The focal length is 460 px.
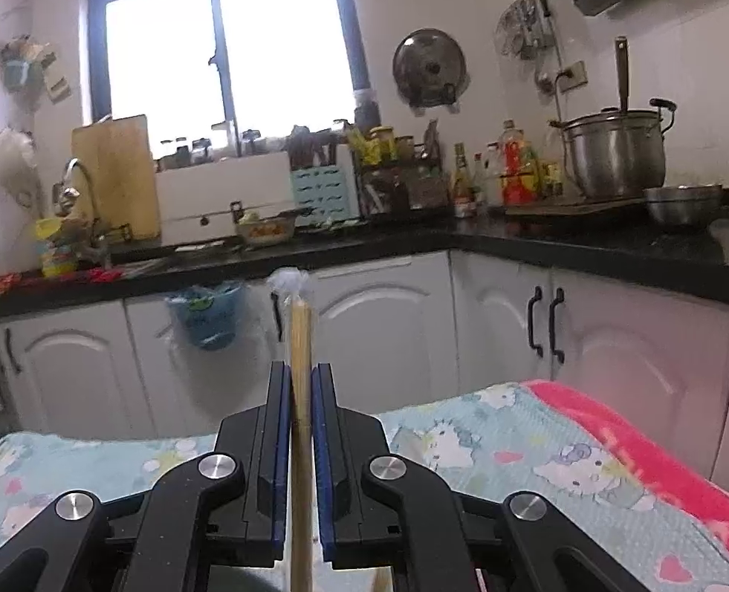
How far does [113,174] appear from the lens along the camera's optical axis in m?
1.418

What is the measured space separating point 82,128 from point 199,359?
1.051m

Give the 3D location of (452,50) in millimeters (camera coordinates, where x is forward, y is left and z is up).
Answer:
(1533, -364, 916)

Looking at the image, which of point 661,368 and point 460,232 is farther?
point 460,232

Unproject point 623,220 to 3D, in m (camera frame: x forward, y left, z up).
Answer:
(0.689, -0.451, 0.119)

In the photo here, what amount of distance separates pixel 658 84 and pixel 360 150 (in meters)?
1.009

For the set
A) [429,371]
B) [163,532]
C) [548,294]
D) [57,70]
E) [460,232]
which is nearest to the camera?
[163,532]

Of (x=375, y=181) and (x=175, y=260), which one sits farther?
(x=375, y=181)

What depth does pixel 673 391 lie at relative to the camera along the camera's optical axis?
45.3cm

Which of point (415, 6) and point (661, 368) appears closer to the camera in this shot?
point (661, 368)

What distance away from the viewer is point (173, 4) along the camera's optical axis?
1500 millimetres

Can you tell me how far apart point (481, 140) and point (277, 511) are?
5.771 ft

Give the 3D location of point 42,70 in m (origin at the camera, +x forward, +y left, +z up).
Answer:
(1.290, 1.238, 0.882)

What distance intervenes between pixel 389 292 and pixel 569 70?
0.945m

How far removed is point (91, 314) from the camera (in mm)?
997

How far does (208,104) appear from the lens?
5.218 feet

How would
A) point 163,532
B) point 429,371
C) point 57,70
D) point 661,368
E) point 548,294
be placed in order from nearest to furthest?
point 163,532 < point 661,368 < point 548,294 < point 429,371 < point 57,70

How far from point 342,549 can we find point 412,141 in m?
1.624

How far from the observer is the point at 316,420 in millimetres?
101

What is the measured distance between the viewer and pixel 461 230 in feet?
3.581

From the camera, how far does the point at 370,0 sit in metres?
1.547

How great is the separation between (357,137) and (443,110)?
1.231 ft

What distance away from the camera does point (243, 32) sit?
157.3cm
